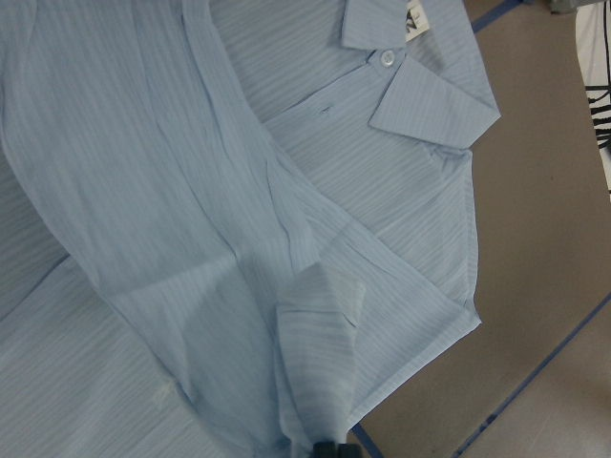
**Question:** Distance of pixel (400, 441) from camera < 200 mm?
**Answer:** no

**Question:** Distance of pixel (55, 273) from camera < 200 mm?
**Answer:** no

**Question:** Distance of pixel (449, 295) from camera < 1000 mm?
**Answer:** yes

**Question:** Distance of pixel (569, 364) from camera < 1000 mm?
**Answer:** yes

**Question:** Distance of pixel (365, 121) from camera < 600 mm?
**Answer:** yes

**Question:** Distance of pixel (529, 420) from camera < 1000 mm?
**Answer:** yes

